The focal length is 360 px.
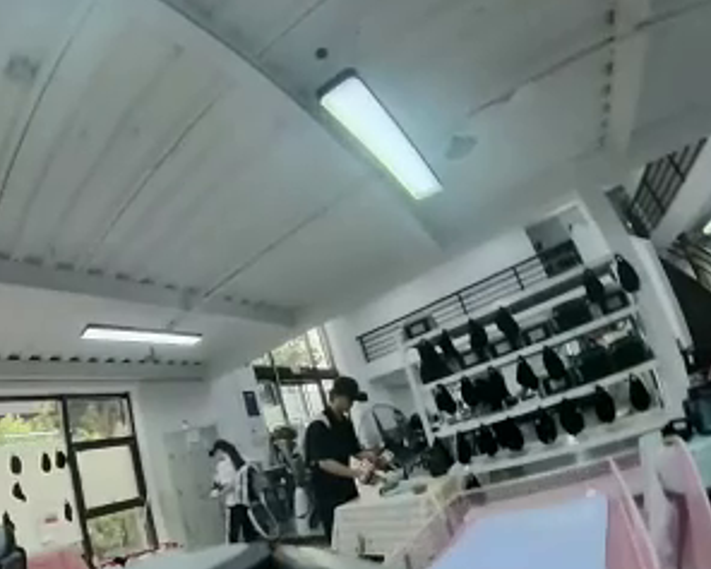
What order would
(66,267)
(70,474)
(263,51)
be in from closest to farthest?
(263,51) → (66,267) → (70,474)

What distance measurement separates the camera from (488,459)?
8.772ft

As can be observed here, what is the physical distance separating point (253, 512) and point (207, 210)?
3.156 metres

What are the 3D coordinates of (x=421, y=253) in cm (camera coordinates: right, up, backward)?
(69.6, 33.6, -395.6)

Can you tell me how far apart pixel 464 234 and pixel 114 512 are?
5177 millimetres

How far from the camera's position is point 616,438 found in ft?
7.557

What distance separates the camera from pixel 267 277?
3494 mm

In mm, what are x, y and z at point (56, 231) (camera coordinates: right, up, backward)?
(-1866, 443, -1889)

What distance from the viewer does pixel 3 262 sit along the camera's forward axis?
179.2cm

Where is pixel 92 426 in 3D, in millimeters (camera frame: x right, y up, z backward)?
(-3295, -1671, -3557)

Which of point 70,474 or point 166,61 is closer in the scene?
point 166,61

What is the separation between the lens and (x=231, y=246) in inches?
111.75

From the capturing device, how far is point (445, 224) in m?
3.706

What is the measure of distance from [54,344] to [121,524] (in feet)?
7.909

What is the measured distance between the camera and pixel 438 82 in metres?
2.126

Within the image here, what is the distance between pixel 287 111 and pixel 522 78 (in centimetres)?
155.6

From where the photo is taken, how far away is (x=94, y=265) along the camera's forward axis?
7.619 feet

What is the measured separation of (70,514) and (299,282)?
3816mm

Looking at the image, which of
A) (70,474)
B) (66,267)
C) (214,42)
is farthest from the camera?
(70,474)

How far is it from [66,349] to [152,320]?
1.127m

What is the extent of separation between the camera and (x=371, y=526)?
1962mm

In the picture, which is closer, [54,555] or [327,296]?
[54,555]

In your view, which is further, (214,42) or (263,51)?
(263,51)
